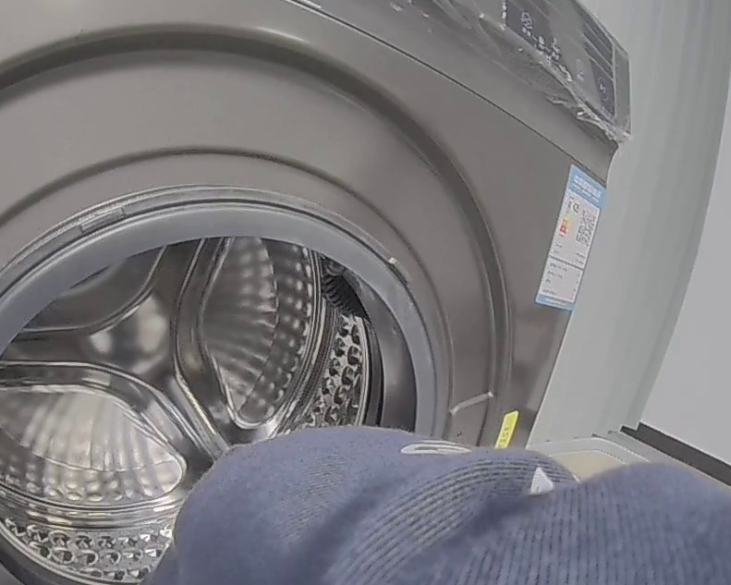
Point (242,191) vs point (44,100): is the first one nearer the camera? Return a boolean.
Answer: false
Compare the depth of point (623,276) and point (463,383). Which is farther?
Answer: Of point (623,276) and point (463,383), the one with the larger depth is point (623,276).
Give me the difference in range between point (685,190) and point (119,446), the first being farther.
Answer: With point (119,446) set to zero depth, point (685,190) sits at 142.5 centimetres.
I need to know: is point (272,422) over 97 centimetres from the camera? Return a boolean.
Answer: false
